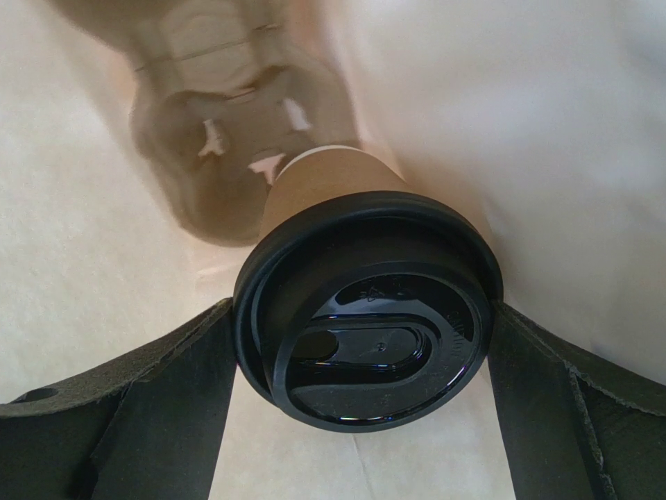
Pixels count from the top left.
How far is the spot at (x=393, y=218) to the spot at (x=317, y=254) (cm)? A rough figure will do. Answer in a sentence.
The direct distance between the spot at (x=393, y=218) and the spot at (x=317, y=254) works out to 2 cm.
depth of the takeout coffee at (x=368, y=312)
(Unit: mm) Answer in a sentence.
The takeout coffee at (x=368, y=312) appears at a camera distance of 124 mm.
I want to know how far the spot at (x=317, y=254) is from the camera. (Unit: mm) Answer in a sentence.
The spot at (x=317, y=254) lies at roughly 121 mm from the camera.
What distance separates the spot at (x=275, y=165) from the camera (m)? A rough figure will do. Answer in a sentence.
Relative to the camera, the spot at (x=275, y=165) sits at a depth of 0.23 m.
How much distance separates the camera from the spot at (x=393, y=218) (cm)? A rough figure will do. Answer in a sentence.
Looking through the camera, the spot at (x=393, y=218) is about 12 cm away.
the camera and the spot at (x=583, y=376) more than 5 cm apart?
Yes
